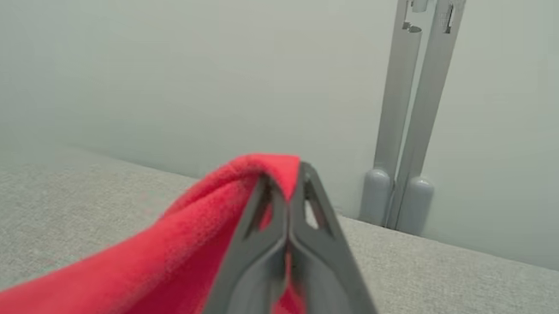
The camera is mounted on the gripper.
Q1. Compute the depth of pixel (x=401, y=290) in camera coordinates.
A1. 0.341 meters.

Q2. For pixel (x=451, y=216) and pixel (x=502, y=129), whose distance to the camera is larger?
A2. Pixel (x=451, y=216) is further away.

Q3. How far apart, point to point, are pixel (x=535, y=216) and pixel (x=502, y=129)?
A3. Around 0.154 meters, point to point.

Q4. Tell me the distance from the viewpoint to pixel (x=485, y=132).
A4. Its depth is about 0.581 meters.

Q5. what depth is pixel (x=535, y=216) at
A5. Maybe 0.623 meters.

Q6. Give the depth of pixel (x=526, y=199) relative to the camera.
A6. 0.614 meters, roughly.

